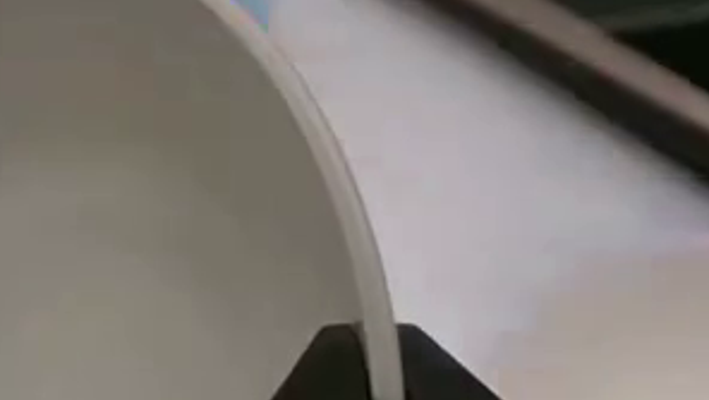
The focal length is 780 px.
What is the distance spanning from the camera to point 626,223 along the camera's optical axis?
0.387 metres

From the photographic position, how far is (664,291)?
28.8 centimetres

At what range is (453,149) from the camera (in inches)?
16.79

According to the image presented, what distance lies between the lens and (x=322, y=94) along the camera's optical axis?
0.463 m

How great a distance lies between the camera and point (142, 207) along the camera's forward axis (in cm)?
14.8

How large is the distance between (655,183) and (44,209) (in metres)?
0.323

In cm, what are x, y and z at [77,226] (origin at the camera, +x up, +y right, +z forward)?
(-0.5, -5.6, 15.2)

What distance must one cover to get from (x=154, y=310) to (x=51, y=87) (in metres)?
0.047

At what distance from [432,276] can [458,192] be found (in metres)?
0.053

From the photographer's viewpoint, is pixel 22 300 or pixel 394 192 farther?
pixel 394 192

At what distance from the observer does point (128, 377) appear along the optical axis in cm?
14.8

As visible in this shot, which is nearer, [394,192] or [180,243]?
[180,243]

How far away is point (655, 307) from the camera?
11.40 inches

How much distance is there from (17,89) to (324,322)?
0.073 m

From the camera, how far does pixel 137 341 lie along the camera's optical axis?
14.8 cm

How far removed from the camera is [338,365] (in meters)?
0.089

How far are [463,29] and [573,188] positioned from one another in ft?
0.437

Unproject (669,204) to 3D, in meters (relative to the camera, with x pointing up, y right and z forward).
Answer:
(-0.003, 0.149, 0.390)

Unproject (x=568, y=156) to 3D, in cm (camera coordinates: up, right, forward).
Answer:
(2.2, 10.9, 41.6)

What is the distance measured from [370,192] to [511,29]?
0.434 feet
